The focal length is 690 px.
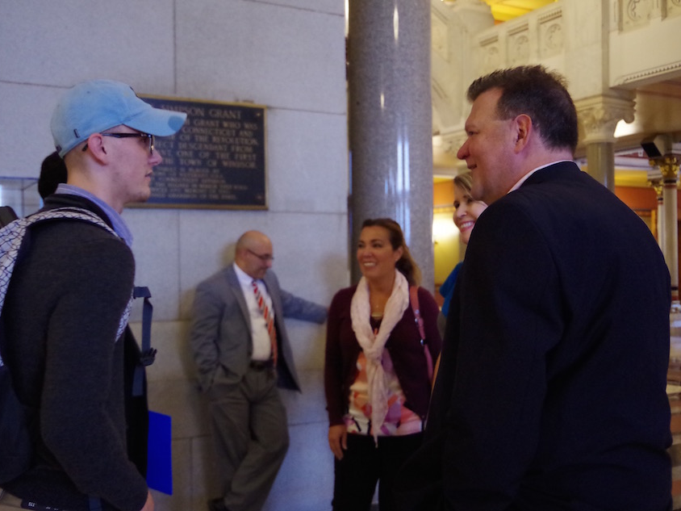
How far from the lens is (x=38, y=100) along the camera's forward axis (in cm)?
372

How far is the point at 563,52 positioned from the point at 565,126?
13.2 meters

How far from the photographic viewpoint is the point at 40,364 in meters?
1.52

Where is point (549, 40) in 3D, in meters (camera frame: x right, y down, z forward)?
(4.27, -4.38, 14.06)

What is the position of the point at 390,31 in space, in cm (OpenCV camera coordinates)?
(36, -158, 486)

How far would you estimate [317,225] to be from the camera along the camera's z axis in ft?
14.7

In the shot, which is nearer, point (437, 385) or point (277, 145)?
point (437, 385)

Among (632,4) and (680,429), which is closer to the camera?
(680,429)

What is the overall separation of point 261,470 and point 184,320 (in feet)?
3.27

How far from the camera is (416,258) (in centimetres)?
489

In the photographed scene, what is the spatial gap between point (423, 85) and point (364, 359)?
7.67 feet

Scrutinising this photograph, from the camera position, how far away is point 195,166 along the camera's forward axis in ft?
13.5

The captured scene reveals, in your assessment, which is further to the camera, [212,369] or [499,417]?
[212,369]

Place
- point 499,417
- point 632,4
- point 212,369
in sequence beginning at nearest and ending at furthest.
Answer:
1. point 499,417
2. point 212,369
3. point 632,4

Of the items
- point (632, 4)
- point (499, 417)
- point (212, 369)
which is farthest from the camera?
point (632, 4)

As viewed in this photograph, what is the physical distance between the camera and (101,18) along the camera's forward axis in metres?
3.90

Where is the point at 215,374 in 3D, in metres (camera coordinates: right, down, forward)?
(-0.72, 0.69, 4.01)

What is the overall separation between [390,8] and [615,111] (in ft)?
31.5

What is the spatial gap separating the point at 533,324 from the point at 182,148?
3.09 metres

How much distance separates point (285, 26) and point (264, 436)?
257cm

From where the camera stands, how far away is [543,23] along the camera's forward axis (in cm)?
1417

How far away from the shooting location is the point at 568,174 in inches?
61.8

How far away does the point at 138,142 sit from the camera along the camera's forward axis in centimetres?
180
